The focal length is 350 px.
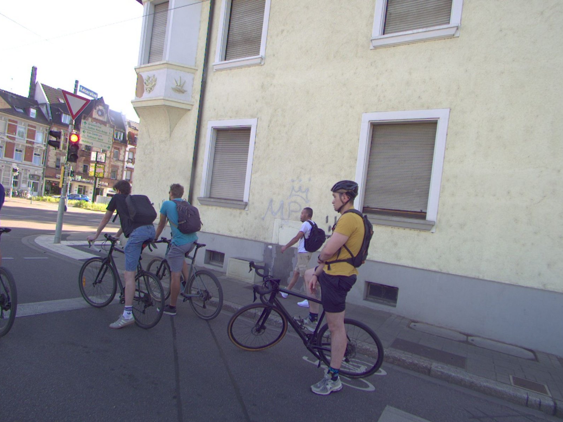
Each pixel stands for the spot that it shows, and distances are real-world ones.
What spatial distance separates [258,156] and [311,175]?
1426 millimetres

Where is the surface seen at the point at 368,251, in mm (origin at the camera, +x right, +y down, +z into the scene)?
(817, 366, 3302)

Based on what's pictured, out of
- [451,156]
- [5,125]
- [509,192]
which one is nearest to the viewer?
[509,192]

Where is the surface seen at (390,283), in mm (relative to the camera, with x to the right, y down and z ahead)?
(1989, 1282, 6385)

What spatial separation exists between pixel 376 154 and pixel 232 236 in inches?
146

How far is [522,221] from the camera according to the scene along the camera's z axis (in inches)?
220

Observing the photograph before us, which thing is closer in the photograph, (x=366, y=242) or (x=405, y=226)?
(x=366, y=242)

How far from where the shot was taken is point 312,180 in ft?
24.2

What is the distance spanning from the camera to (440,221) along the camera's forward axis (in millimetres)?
6162

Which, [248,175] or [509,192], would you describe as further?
[248,175]

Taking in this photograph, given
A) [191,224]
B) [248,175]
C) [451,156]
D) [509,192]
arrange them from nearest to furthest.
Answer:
1. [191,224]
2. [509,192]
3. [451,156]
4. [248,175]

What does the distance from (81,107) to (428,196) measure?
9693 mm

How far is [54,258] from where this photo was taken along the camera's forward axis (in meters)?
7.95

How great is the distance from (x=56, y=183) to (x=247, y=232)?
194ft

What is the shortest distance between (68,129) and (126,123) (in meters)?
12.5

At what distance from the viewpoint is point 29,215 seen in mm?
18316

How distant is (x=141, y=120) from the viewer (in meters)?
10.2

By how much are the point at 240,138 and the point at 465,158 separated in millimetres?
4903

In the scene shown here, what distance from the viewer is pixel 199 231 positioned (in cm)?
506

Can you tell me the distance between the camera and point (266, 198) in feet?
25.9

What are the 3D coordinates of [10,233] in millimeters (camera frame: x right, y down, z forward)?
(-2842, 224, 3518)

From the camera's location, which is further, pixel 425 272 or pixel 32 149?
pixel 32 149

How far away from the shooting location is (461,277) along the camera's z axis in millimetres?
5854
